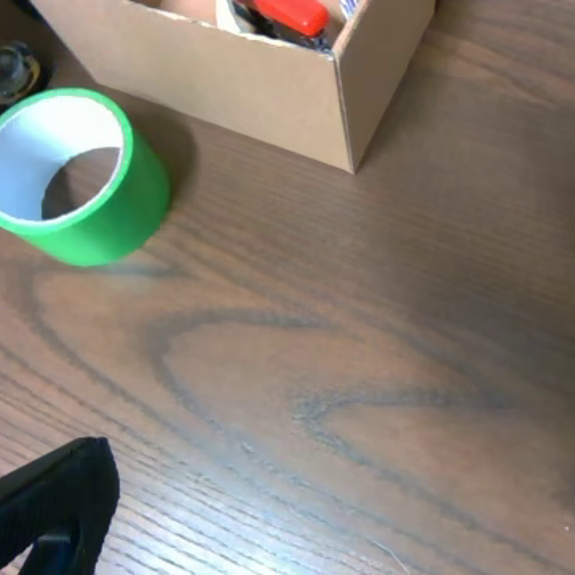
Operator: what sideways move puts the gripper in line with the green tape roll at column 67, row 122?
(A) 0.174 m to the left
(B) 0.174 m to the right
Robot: A
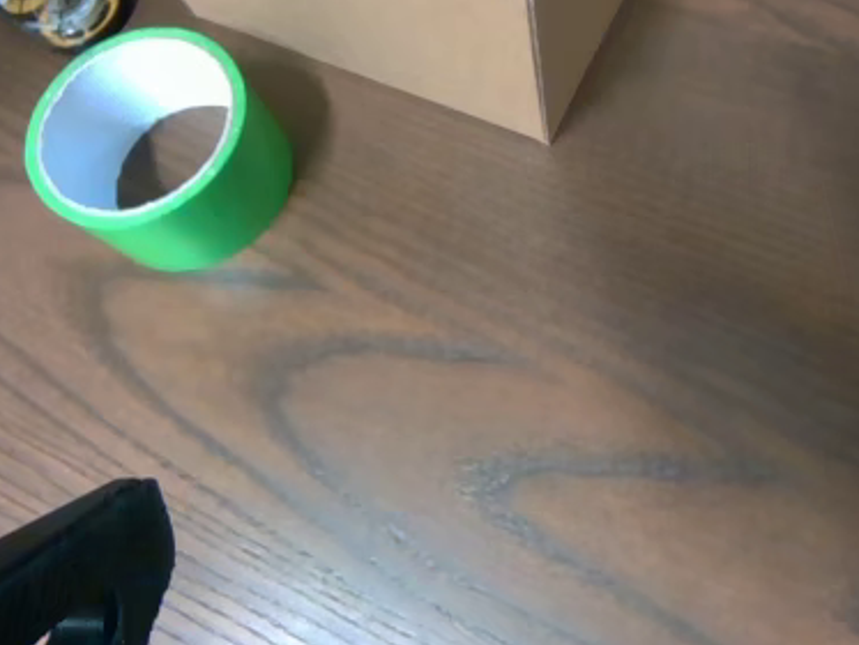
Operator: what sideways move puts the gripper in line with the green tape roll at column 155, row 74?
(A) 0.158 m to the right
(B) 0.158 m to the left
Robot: B
